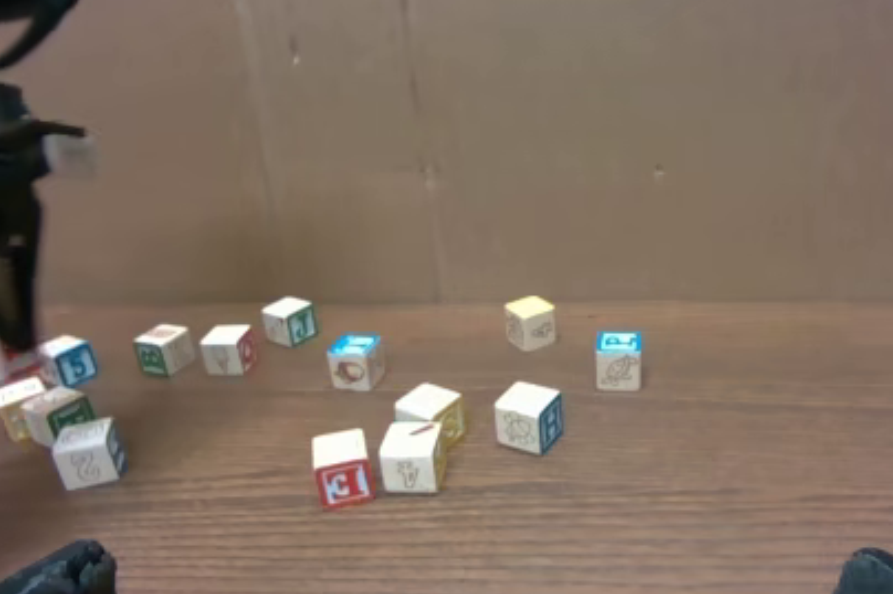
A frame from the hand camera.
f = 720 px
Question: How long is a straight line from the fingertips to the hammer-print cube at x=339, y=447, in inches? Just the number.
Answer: 12.7

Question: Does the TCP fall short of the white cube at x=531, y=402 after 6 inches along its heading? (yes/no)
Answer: Yes.

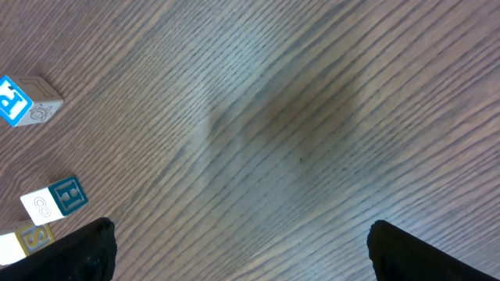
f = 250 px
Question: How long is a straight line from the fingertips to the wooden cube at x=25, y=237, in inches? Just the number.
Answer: 10.3

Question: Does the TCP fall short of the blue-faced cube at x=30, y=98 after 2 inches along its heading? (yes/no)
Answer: Yes.

